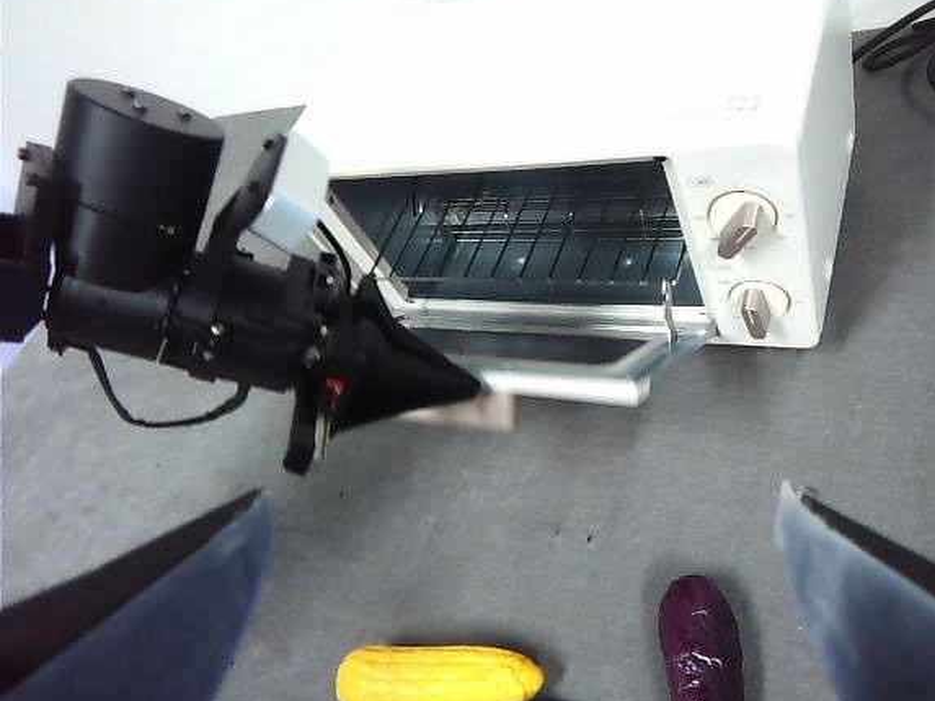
Question: Asked to hand over the left-hand one of the two as seen in the picture, which would you give, the eggplant or the yellow corn cob?
Answer: the yellow corn cob

Question: From the camera's view, which way would the yellow corn cob have to be slid to move it toward the gripper, left or right?
Answer: right

Question: Looking at this photo directly, which side of the picture is the eggplant on, right or left?
Answer: right

